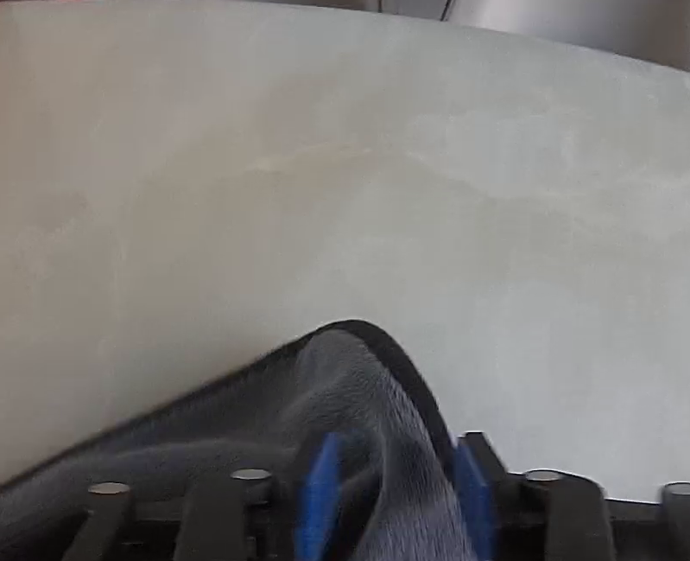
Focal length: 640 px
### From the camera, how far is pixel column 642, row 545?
It's roughly 3.2 inches from the lens.

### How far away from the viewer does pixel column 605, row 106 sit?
Around 12.9 inches.

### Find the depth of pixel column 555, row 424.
Roughly 8.2 inches.

